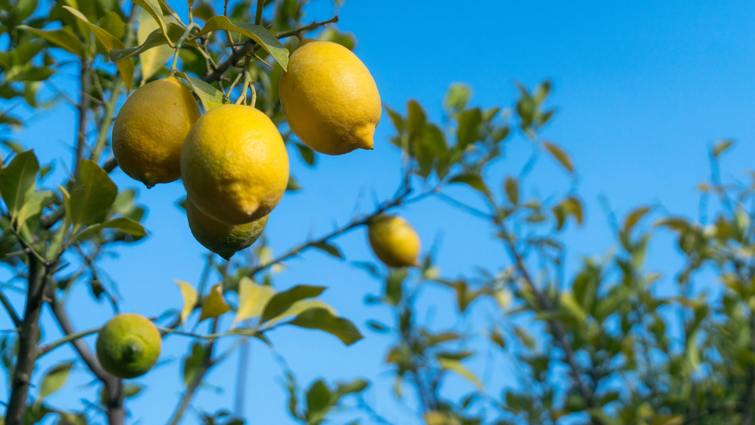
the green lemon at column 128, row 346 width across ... 4.9 cm
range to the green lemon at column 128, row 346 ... 50.9 cm
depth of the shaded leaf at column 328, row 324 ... 56.5 cm
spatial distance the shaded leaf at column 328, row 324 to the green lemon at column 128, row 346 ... 15.1 cm
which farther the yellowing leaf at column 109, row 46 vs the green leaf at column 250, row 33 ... the yellowing leaf
